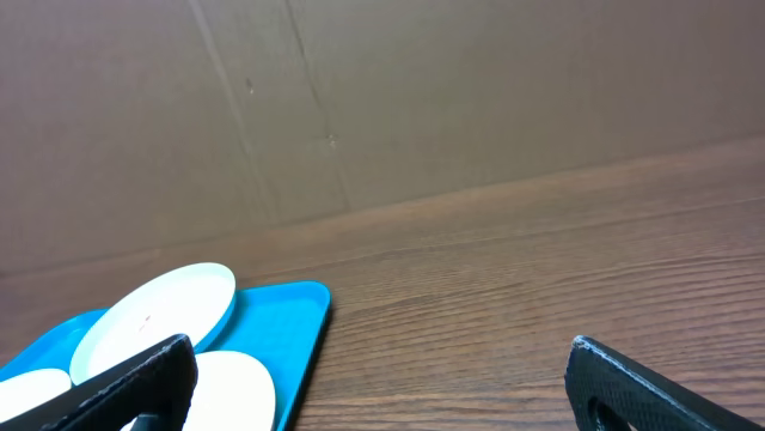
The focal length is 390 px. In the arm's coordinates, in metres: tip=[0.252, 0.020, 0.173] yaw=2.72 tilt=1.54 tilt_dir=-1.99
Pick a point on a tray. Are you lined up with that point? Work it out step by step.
Tray: pixel (275, 328)
Spot straight below the gripper: below the image
Offset right in the image ~ -0.166 m
Offset up in the image ~ 0.254 m
Image right, in the arm's axes = (cos(yaw), sin(yaw)) = (cos(2.72), sin(2.72)) = (-0.912, 0.409)
Image up, in the arm's axes = (-sin(yaw), cos(yaw)) = (-0.409, -0.912)
Move = offset right * image right + offset up * image up = -0.166 * (-0.912, 0.409) + 0.254 * (-0.409, -0.912) = (0.048, -0.300) m
Goal = tip + move = (0.252, 0.020) + (0.048, -0.300) = (0.300, -0.280) m
Length of the move = sqrt(0.048**2 + (-0.300)**2) = 0.304 m
Lined up (within 0.02 m)? 0.304 >= 0.02, so no
